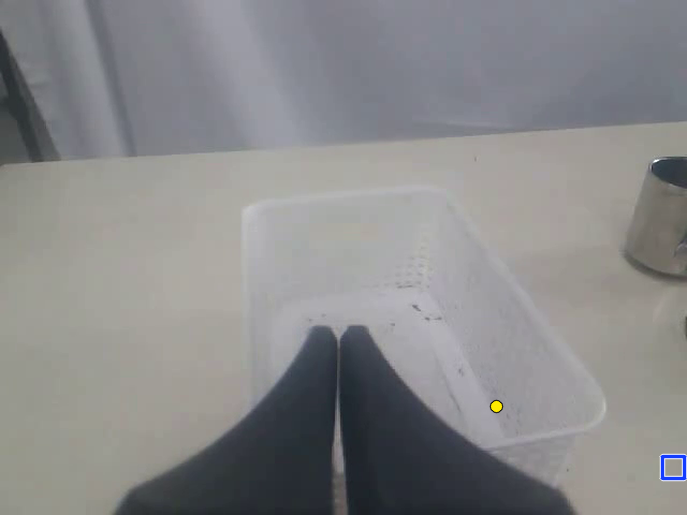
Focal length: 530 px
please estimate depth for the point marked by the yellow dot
Roughly 32 cm
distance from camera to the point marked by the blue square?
Roughly 29 cm
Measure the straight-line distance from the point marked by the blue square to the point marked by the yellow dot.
Roughly 10 cm
